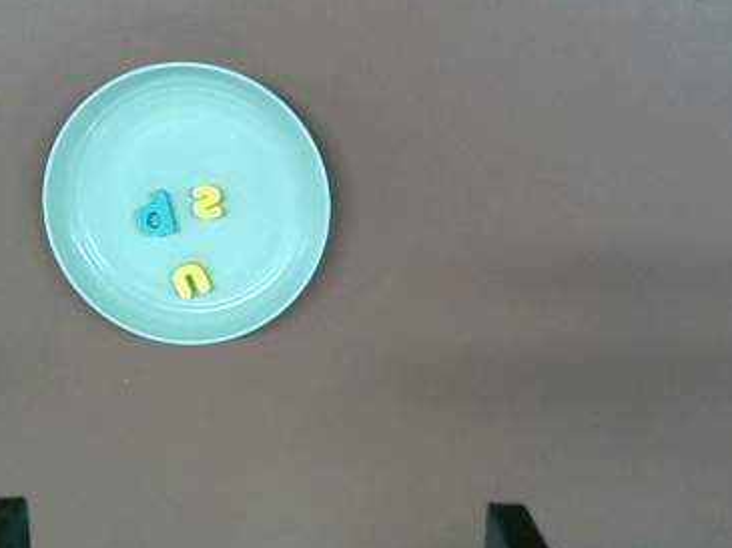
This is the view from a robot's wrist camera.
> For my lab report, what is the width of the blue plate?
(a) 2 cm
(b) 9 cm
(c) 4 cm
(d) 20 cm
d
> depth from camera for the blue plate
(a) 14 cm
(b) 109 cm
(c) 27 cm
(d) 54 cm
d
